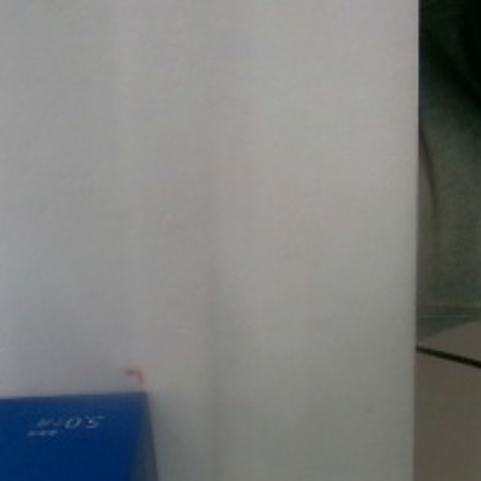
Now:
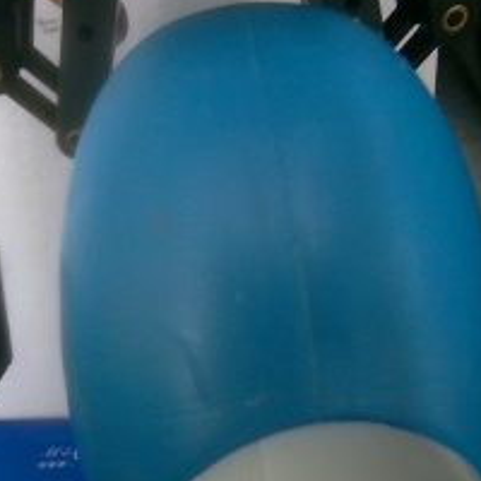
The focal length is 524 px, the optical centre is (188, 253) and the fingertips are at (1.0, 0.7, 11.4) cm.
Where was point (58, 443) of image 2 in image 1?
[49, 416]
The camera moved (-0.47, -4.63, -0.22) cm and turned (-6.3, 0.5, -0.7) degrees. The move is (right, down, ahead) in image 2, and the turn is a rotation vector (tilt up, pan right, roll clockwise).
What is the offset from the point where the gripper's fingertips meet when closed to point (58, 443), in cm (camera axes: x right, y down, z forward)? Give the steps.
Match in image 1: (49, 416)
Lens distortion: small
Corrected for the turn = (49, 416) rotated by (6.3, -0.5, 0.7) degrees = (46, 353)
Disparity in y = 353 - 443 = -90 px
Pixels from centre = 353 - 253 = 100 px
Depth = (focal length * move down - pixels from centre * move ahead) / disparity = (524 * (-4.63) - 100 * (-0.22)) / (-90) = (-2426.12 - (-22)) / (-90) = -2404.12 / (-90) = 26.7 cm
Right of the camera = (x - centre x) * depth / focal length = (58 - 188) * 26.7 / 524 = -6.6 cm
Down from the camera = (y - centre y) * depth / focal length = (443 - 253) * 26.7 / 524 = 9.7 cm
Offset = (right, down, depth) - fingertips = (-6.6, 9.7, 26.7) - (1.0, 0.7, 11.4) = (-7.6, 9.0, 15.3) cm
Between the fingers? no
